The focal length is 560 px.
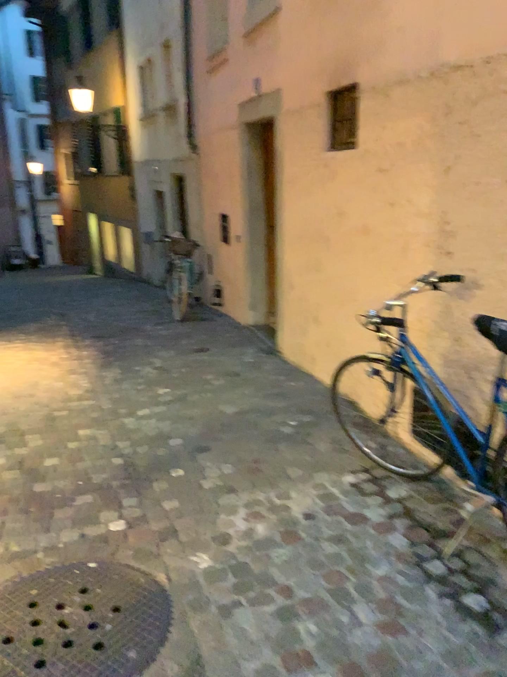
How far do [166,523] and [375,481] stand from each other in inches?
40.1

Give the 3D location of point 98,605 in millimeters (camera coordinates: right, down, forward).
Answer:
(-534, 947, 1922)

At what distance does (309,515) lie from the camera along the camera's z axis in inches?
96.5

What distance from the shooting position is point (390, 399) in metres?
2.73

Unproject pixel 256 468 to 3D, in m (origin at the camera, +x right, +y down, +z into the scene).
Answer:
(0.02, 0.72, 2.92)

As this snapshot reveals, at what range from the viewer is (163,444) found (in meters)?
3.28

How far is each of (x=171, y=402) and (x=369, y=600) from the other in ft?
7.71

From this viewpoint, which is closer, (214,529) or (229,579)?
(229,579)

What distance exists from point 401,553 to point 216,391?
2243 millimetres

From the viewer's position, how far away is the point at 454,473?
2699 millimetres

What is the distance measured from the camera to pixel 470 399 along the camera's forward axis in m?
2.52

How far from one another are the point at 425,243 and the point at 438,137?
0.50m

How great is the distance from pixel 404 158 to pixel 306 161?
1535 mm

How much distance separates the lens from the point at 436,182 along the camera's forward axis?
8.67 feet

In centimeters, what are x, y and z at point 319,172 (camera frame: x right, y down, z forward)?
(50, -117, 411)

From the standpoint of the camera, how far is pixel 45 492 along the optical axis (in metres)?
2.72

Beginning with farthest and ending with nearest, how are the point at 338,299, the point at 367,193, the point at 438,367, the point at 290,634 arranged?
1. the point at 338,299
2. the point at 367,193
3. the point at 438,367
4. the point at 290,634

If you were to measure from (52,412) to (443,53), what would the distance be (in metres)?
3.16

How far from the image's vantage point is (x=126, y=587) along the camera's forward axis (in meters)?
2.02

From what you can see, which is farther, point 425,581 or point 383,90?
point 383,90

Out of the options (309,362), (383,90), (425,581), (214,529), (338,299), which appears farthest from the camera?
(309,362)

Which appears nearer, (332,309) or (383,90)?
(383,90)

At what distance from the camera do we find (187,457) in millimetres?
3092
